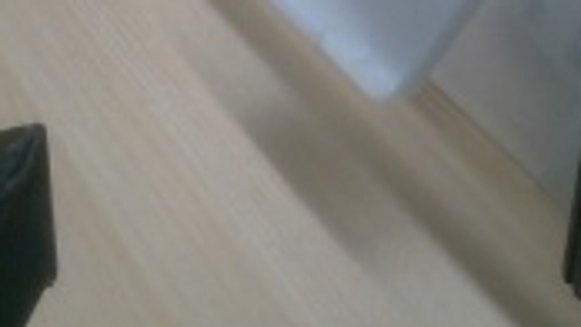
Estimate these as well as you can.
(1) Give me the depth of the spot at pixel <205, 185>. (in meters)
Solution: 0.222 meters
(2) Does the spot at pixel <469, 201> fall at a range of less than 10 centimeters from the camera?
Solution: nope
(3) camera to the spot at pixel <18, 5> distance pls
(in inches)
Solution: 10.0 inches
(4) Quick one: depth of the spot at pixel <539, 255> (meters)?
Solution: 0.210 meters
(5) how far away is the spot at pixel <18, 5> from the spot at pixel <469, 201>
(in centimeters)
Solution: 16.9 centimeters
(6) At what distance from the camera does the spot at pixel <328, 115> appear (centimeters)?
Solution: 23.1 centimeters
